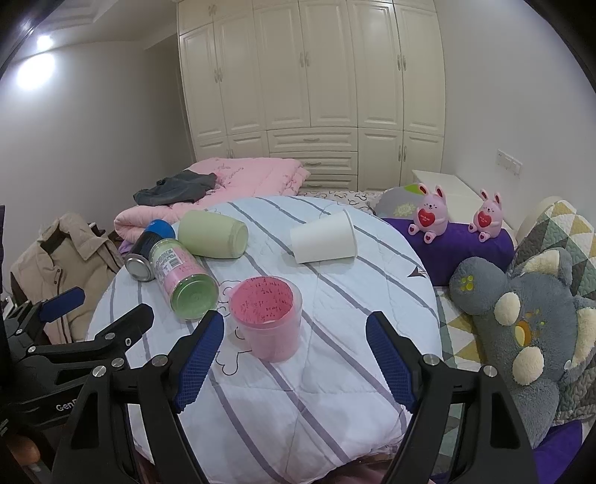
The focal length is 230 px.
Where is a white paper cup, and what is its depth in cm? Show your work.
Position in the image: (323, 236)
Edge pixels: (290, 240), (354, 233)
Span in the image = √((354 - 290)² + (240 - 233)²) = 64 px
Actual span ≈ 8.8 cm
Depth = focal length · actual span / span in the image = 230 · 8.8 / 64 = 31.6 cm
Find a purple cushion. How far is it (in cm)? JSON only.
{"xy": [447, 242], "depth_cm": 59.1}
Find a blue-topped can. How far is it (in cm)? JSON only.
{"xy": [147, 246], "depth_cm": 33.4}
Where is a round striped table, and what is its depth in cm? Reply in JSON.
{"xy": [298, 402], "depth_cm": 18.0}
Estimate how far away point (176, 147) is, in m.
3.06
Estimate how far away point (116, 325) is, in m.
0.10
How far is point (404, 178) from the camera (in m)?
1.84
